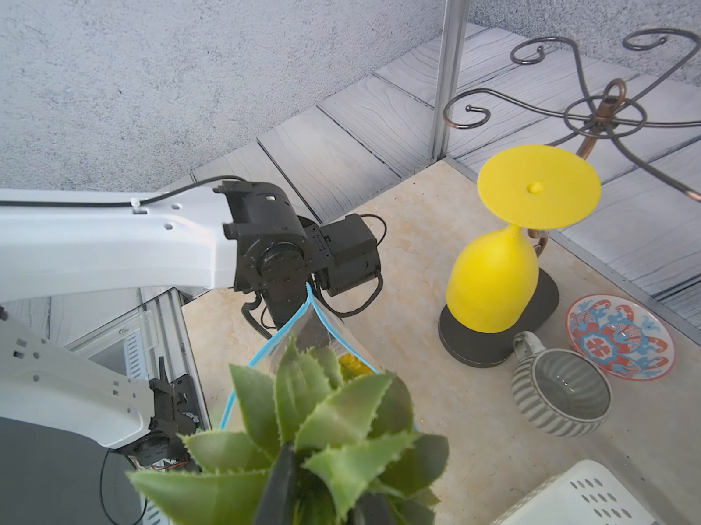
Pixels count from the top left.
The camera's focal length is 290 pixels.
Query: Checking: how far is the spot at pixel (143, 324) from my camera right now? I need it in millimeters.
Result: It's roughly 574 mm from the lens.
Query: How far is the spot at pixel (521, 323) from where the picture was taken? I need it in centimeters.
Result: Depth: 48.2 cm.
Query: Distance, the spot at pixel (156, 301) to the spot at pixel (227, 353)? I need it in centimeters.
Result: About 22.0 cm apart.
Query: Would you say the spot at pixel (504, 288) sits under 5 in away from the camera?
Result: No
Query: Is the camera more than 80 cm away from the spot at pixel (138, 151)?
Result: No
